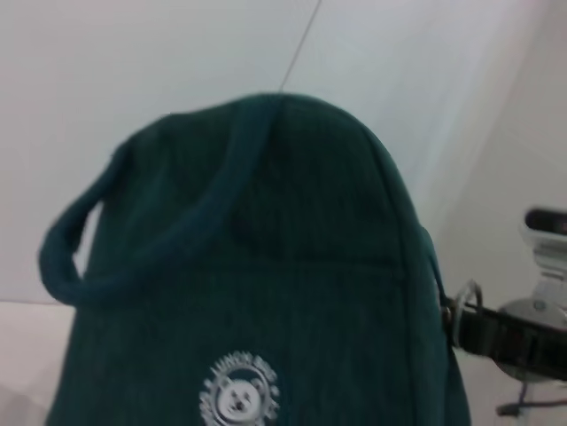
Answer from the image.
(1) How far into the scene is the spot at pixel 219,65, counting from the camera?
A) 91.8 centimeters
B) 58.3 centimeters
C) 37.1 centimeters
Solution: B
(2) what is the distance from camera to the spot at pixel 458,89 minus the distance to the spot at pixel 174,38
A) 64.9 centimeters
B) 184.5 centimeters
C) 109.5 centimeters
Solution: A
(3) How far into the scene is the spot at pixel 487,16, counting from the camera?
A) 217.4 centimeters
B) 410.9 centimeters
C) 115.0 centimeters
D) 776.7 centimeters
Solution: C
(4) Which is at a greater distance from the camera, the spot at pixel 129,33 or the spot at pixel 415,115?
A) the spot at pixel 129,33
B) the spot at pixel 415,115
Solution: B
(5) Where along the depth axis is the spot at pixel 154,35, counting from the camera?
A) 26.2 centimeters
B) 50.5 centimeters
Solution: B
